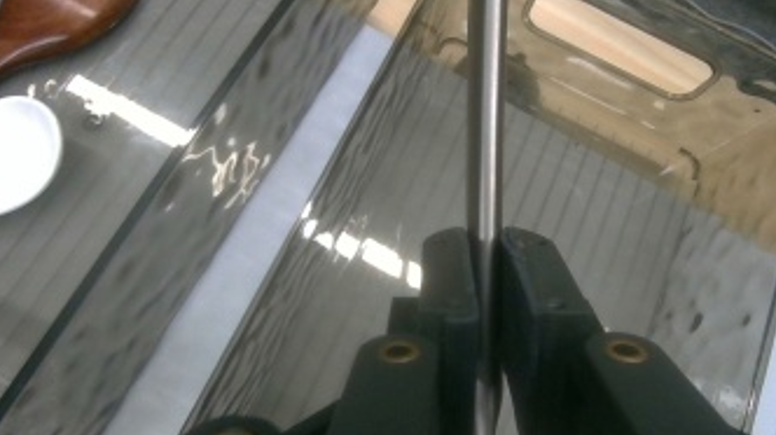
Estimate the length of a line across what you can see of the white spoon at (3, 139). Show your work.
Real span ≈ 4.4 cm
Opposite edges: (3, 99), (3, 213)
Span in the image = 213 - 99 = 114 px
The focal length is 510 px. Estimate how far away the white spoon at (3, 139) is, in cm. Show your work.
Distance = focal length * real span / span in the image = 510 * 4.4 / 114 = 19.7 cm
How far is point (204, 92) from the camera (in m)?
0.23
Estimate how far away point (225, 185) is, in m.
0.19
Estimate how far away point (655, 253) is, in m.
0.24
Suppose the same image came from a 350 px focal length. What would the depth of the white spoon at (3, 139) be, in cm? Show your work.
Distance = focal length * real span / span in the image = 350 * 4.4 / 114 = 13.5 cm
